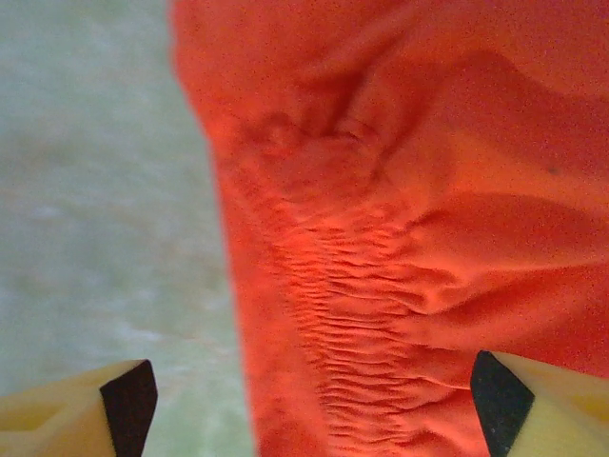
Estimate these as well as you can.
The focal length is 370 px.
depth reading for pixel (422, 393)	0.153 m
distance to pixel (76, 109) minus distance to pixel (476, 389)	0.158 m
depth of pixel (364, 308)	0.163 m
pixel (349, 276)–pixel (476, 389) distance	0.076 m
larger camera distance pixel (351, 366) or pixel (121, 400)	pixel (351, 366)
